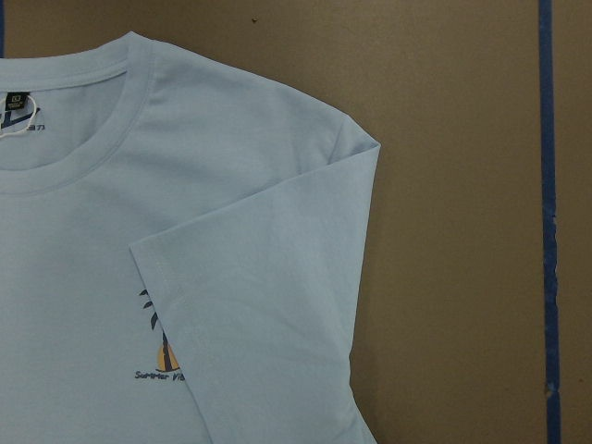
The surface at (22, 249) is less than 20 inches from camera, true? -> Yep
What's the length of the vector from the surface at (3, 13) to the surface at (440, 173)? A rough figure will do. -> Around 13 inches
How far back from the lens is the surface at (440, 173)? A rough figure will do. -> Around 12 inches
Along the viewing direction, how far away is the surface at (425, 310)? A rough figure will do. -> Around 12 inches
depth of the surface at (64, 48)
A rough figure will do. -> Around 12 inches
